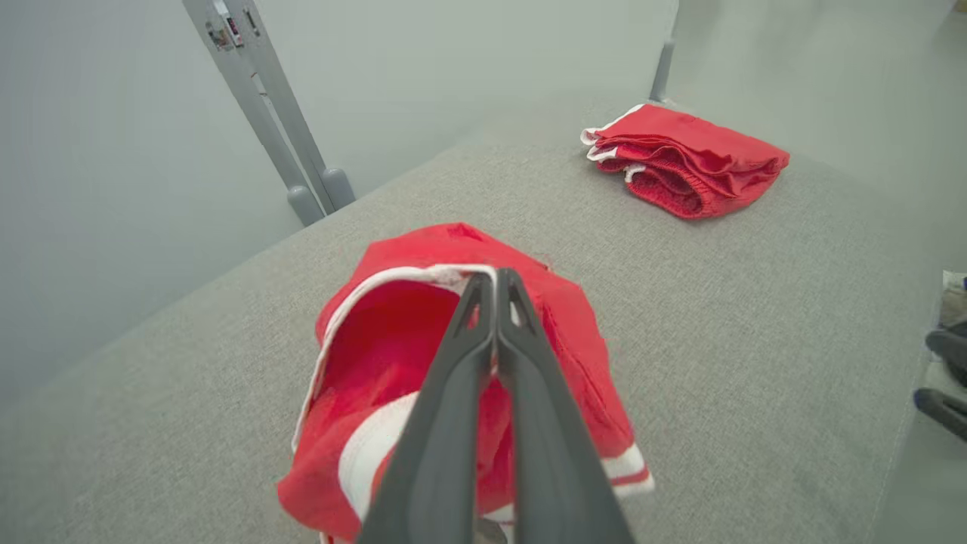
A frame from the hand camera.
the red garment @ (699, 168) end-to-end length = 187 millimeters
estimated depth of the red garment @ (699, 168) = 328 millimeters
